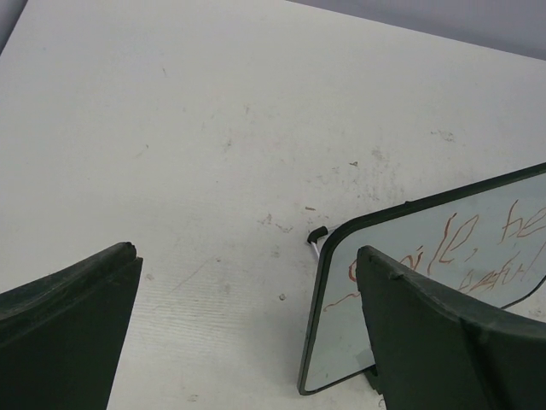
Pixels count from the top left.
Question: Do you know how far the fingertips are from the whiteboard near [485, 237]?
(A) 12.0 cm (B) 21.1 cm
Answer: (B)

